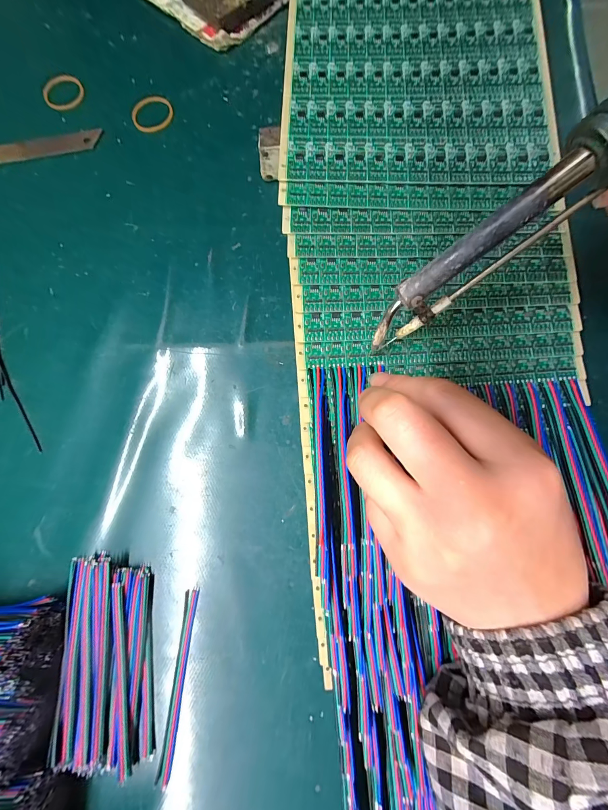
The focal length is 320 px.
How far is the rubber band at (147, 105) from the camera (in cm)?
26.2
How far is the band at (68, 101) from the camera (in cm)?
26.5
